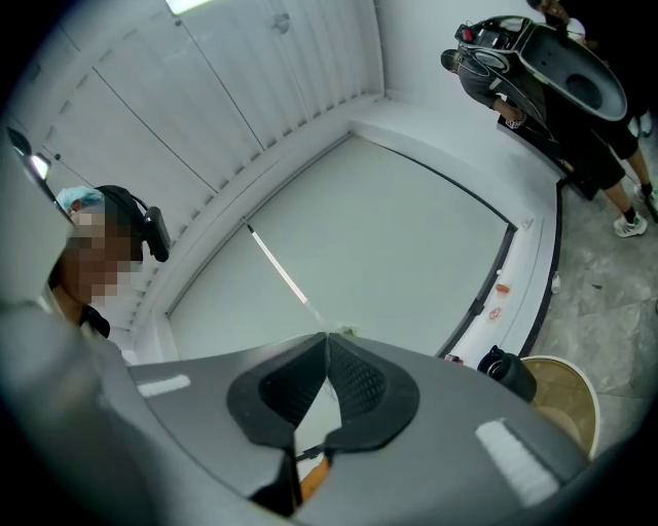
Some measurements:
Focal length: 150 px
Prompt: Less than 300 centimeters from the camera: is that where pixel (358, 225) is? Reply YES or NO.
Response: YES.

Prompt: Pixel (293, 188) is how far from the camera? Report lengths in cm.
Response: 160.8 centimeters.

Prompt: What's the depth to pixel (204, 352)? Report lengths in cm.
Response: 118.3 centimeters.

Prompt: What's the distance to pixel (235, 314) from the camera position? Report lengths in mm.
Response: 1241 millimeters.

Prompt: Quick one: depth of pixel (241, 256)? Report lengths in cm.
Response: 145.4 centimeters.

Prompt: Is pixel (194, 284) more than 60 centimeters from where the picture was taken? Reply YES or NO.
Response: YES.

